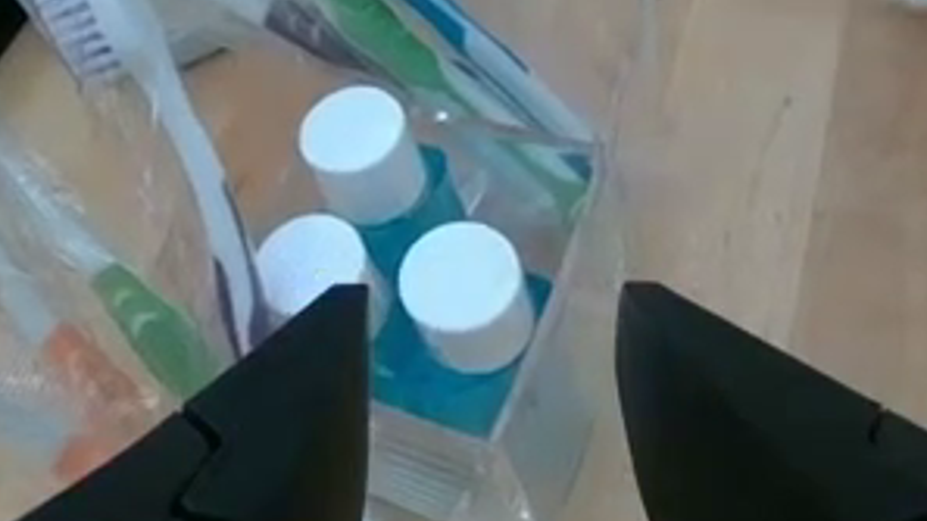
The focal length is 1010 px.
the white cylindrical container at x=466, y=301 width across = 21 millimeters
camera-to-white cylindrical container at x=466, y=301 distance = 179 millimeters
